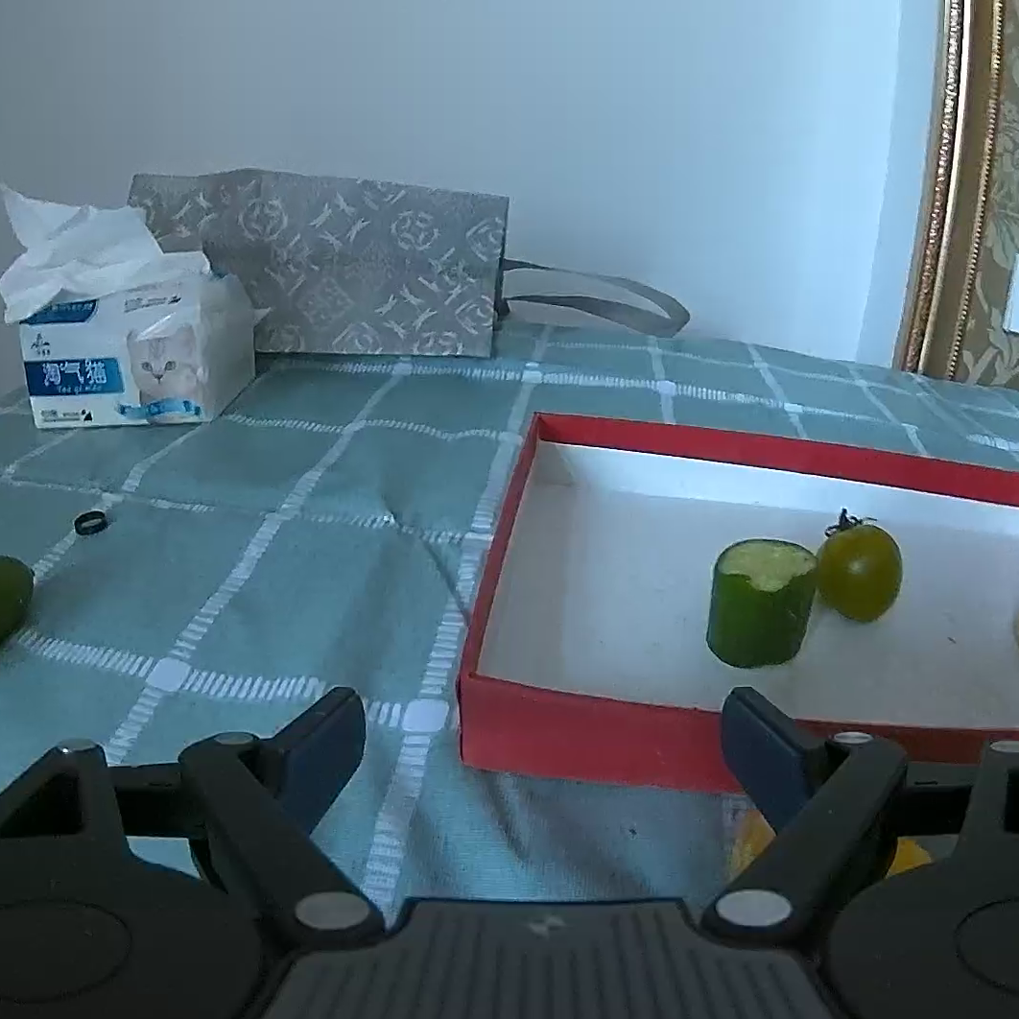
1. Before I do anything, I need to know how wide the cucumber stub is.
Around 3.3 centimetres, I'd say.
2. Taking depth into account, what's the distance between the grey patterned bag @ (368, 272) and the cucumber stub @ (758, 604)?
Roughly 37.9 centimetres in a straight line.
